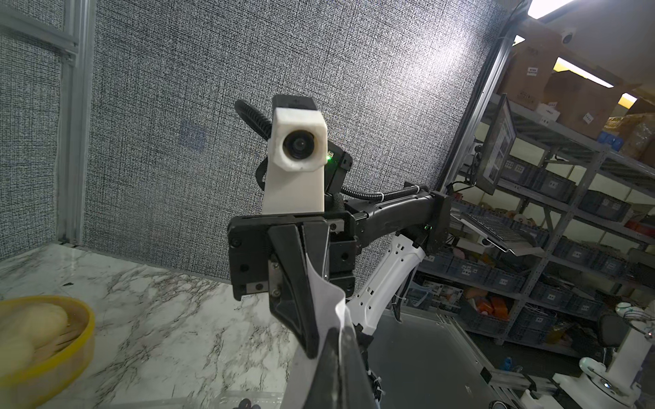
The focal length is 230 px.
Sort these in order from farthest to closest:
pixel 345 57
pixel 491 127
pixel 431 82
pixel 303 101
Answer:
pixel 431 82 > pixel 345 57 > pixel 491 127 > pixel 303 101

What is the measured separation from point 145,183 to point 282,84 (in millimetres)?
457

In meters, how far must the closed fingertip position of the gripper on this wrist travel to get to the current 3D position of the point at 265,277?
0.085

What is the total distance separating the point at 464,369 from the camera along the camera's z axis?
2.177ft

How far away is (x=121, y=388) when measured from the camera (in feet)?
1.173

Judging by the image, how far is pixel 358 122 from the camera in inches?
25.68

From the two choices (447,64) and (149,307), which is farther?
(447,64)

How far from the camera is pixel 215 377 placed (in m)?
0.417

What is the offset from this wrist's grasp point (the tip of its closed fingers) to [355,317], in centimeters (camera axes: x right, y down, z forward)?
(3.9, 14.8, 34.8)

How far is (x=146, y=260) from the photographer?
0.681m

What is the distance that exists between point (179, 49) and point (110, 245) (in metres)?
0.544

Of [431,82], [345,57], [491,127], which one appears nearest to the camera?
[491,127]

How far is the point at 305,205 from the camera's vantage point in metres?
0.167

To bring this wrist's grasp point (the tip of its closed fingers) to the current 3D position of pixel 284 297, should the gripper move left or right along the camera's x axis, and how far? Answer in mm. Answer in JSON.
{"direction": "left", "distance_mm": 33}

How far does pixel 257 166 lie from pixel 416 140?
0.475 m

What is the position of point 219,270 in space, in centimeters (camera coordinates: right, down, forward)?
(-36.6, 18.2, 72.0)

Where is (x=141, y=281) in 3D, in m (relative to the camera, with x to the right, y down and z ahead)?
(-0.473, 0.166, 0.554)

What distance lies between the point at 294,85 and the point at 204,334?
0.599 meters

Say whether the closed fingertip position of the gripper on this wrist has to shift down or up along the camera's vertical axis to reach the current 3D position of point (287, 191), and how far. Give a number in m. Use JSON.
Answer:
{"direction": "up", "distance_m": 0.061}

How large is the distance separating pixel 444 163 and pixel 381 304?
1.572 ft

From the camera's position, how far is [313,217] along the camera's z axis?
0.525 ft

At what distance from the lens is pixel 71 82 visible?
526 millimetres

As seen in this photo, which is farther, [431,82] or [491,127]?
[431,82]

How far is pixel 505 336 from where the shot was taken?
88.10 inches

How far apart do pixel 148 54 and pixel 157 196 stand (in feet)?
1.097

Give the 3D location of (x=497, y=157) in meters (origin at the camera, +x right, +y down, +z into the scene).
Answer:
(0.468, -0.138, 0.660)
